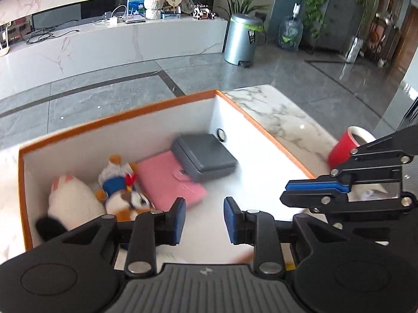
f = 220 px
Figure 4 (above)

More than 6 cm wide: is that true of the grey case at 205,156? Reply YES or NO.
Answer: YES
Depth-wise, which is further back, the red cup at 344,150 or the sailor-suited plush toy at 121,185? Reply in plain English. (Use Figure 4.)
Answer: Between the sailor-suited plush toy at 121,185 and the red cup at 344,150, the one that lies farther from the camera is the red cup.
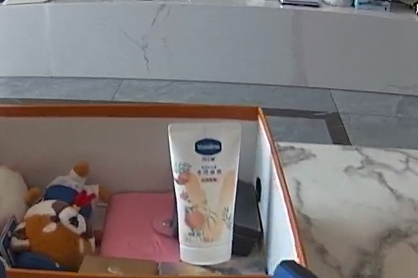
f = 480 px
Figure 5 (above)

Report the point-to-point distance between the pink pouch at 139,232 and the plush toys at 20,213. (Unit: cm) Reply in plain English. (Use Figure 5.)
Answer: From the pink pouch at 139,232 to the plush toys at 20,213 it is 10.8 cm.
